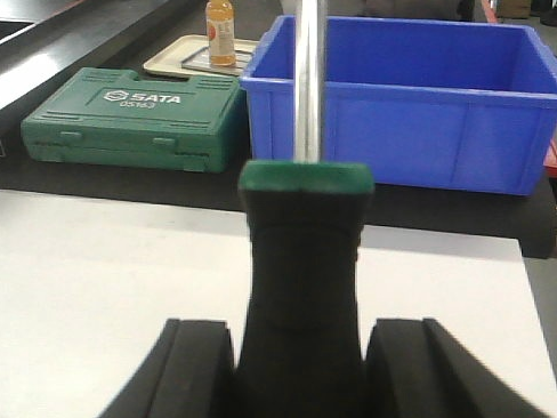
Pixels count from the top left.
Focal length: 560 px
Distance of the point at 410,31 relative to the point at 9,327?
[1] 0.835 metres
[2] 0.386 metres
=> 1
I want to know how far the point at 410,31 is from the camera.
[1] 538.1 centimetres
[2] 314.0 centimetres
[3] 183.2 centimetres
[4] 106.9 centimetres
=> 4
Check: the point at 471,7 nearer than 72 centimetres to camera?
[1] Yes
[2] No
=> 2
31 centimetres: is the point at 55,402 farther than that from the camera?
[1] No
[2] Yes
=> 2
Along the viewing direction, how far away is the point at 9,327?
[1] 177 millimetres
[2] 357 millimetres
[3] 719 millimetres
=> 3
